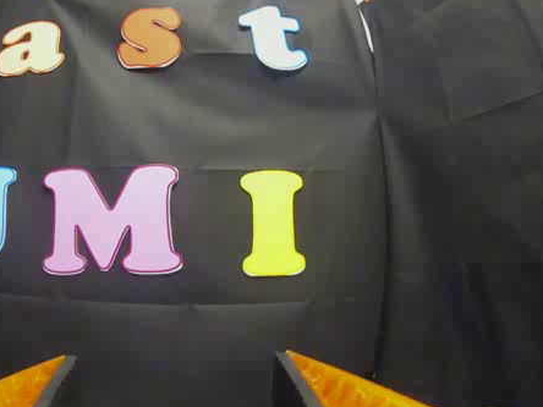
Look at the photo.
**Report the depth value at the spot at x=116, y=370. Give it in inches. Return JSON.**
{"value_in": 32.4}

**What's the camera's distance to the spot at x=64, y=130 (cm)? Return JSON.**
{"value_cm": 94.1}

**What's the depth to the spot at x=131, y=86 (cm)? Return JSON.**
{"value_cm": 101.0}

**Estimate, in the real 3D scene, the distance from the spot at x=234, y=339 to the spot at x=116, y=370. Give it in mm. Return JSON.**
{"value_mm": 295}

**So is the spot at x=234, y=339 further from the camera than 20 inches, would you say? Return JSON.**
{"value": true}

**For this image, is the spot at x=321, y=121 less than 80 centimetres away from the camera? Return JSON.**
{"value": false}

